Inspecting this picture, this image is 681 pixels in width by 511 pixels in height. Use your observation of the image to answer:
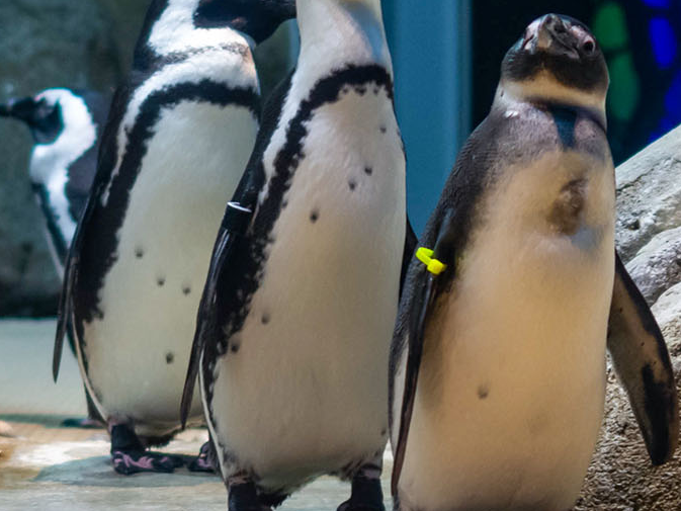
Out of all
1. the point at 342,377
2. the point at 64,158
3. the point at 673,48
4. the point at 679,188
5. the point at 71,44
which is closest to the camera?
the point at 342,377

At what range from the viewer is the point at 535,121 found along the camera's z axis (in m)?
3.00

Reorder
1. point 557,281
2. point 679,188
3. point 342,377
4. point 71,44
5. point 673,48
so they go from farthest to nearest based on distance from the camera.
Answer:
1. point 71,44
2. point 673,48
3. point 679,188
4. point 342,377
5. point 557,281

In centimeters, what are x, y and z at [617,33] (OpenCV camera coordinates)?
(158, -126, 872)

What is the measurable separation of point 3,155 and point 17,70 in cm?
57

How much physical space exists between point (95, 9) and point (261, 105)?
245 inches

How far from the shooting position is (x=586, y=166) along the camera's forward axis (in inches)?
116

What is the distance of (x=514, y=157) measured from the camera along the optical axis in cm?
298

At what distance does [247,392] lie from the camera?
3454mm

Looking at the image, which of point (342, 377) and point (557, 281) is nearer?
point (557, 281)

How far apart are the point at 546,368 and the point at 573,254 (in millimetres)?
231

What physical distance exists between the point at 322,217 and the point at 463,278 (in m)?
0.45

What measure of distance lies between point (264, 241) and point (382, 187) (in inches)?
11.2

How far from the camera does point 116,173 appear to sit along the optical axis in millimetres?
4540

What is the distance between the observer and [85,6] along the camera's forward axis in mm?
10451

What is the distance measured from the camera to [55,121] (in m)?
7.58

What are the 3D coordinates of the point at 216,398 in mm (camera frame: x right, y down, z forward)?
(-278, 319, 3510)

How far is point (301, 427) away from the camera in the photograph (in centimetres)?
348

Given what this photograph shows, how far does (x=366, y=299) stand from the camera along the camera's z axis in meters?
3.45

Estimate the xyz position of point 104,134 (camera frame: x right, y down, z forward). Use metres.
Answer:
(-0.70, -0.36, 4.62)

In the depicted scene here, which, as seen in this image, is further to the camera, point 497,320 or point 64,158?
point 64,158

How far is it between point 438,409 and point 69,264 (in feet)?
6.34

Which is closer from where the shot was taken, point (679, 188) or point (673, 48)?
point (679, 188)
